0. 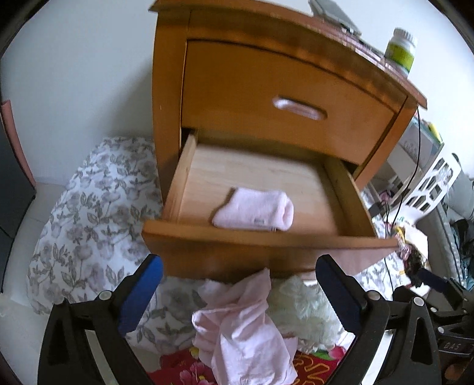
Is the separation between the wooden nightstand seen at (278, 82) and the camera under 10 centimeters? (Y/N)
N
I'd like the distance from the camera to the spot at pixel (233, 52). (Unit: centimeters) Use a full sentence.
By my estimate, the spot at pixel (233, 52) is 20.3 centimeters from the camera.
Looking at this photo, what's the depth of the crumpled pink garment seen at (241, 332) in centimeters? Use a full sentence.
The crumpled pink garment seen at (241, 332) appears at a camera distance of 17.4 centimeters.
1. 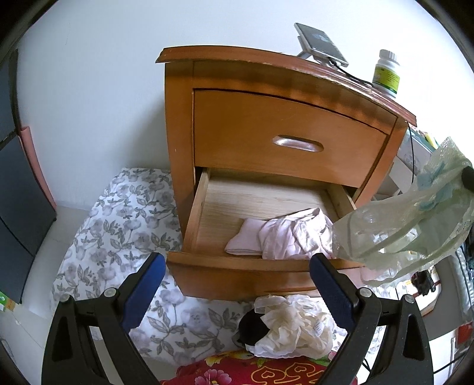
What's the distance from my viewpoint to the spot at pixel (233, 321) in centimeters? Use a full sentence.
The image puts the spot at pixel (233, 321) at a depth of 37.6 centimeters.
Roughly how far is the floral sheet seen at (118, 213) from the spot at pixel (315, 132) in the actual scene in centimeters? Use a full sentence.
The straight-line distance between the floral sheet seen at (118, 213) and the spot at pixel (315, 132) is 65.4 centimeters.
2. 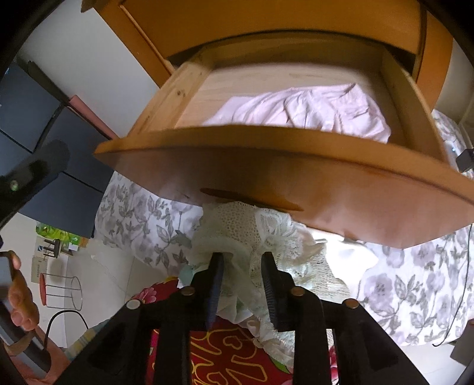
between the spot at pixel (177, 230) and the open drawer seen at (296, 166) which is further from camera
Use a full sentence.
As for the spot at pixel (177, 230) and the open drawer seen at (296, 166), the farther away is the spot at pixel (177, 230).
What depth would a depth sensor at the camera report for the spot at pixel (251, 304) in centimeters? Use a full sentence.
Along the camera's viewing axis, the spot at pixel (251, 304) is 12.1 centimeters out.
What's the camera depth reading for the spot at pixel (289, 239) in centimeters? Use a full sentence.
The depth at the spot at pixel (289, 239) is 15.8 centimeters.
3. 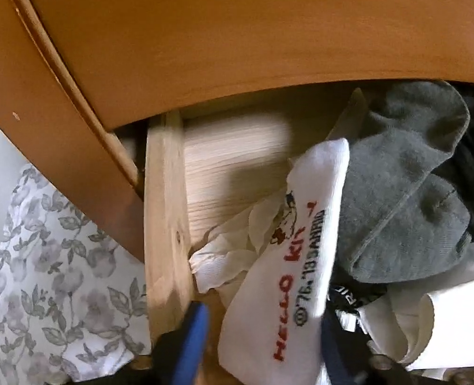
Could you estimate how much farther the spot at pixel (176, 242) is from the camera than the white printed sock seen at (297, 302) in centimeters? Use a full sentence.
Along the optical axis, the spot at pixel (176, 242) lies beyond the white printed sock seen at (297, 302) by 5.4 centimeters.
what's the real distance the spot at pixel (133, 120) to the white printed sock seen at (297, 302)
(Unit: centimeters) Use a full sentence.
Taking depth into account, the spot at pixel (133, 120) and the white printed sock seen at (297, 302) are 11.6 centimeters apart.
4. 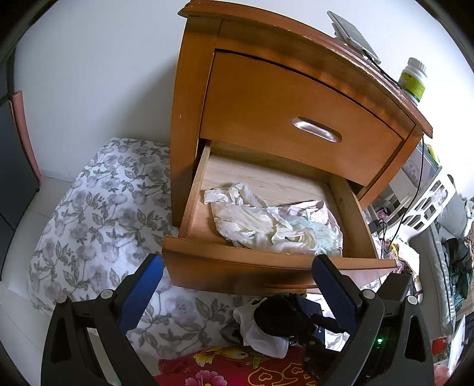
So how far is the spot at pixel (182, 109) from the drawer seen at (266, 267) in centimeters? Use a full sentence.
The segment joining the spot at pixel (182, 109) and the drawer seen at (266, 267) has a length of 24.5 centimeters.
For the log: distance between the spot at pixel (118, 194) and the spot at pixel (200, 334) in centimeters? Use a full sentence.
The estimated distance from the spot at pixel (200, 334) to the spot at pixel (118, 194) is 45.5 centimeters.
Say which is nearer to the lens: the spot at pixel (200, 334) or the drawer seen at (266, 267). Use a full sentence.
Depth-wise, of the spot at pixel (200, 334) and the drawer seen at (266, 267), the nearer is the drawer seen at (266, 267).
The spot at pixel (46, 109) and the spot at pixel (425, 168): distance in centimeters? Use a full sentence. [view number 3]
The direct distance between the spot at pixel (46, 109) and the spot at pixel (425, 168) works out to 18.4 centimeters.
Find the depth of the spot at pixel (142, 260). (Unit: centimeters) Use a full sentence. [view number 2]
From where the picture was taken, the spot at pixel (142, 260) is about 41.5 centimeters away.
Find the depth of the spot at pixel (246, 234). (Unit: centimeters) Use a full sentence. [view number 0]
The spot at pixel (246, 234) lies at roughly 18.6 centimeters from the camera.
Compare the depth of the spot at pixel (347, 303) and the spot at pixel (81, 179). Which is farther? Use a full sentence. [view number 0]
As for the spot at pixel (347, 303) and the spot at pixel (81, 179), the farther away is the spot at pixel (81, 179).
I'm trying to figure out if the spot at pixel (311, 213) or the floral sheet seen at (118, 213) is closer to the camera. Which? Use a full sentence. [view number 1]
Out of the spot at pixel (311, 213) and the floral sheet seen at (118, 213), closest to the camera is the spot at pixel (311, 213).
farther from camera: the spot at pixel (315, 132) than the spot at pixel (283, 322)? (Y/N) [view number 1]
Y
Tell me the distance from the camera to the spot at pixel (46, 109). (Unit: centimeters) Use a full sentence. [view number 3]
The spot at pixel (46, 109) is at a depth of 10.8 centimeters.
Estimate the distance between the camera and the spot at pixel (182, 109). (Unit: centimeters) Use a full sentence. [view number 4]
From the lens, the spot at pixel (182, 109) is about 24.0 centimeters away.
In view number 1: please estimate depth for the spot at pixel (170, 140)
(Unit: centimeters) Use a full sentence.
From the lens, the spot at pixel (170, 140) is about 29.3 centimeters away.
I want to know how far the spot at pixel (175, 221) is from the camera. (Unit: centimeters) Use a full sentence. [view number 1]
The camera sees the spot at pixel (175, 221) at a depth of 57.3 centimeters.
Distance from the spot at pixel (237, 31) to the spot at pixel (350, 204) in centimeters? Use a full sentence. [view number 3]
Measured in 3D, the distance from the spot at pixel (350, 204) to the spot at pixel (237, 31) is 8.9 centimeters.
